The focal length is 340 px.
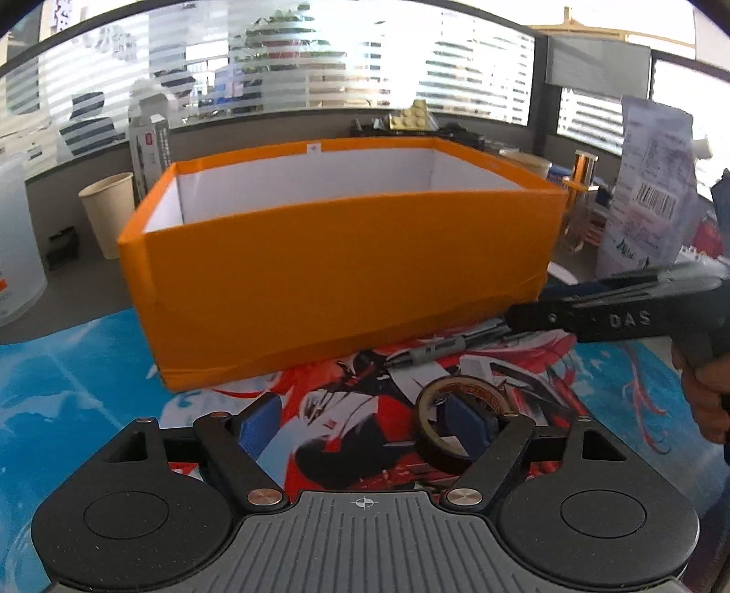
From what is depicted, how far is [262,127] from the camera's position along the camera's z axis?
41.9 centimetres

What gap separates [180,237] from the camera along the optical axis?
135mm

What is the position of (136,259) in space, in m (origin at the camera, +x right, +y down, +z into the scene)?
(-0.107, -0.026, 0.131)

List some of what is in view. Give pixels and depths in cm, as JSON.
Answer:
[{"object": "tape roll", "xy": [425, 429], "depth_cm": 16.9}]

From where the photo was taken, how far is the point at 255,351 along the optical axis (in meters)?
0.185

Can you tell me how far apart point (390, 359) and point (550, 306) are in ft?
0.360

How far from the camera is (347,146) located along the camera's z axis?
1.048 feet

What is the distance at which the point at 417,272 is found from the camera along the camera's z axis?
19.3cm

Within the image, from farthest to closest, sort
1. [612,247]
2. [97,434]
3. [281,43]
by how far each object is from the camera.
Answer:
[281,43]
[612,247]
[97,434]

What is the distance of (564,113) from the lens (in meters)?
0.505

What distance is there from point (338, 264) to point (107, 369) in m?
0.188

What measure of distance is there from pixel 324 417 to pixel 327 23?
0.511 m

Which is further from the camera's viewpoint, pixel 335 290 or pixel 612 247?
pixel 612 247

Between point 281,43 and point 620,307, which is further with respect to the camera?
point 281,43

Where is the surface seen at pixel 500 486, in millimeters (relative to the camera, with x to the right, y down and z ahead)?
(28, 36, 62)

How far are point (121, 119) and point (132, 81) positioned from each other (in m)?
0.058

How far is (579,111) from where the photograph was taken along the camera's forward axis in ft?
1.539

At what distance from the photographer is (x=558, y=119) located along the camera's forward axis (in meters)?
0.525
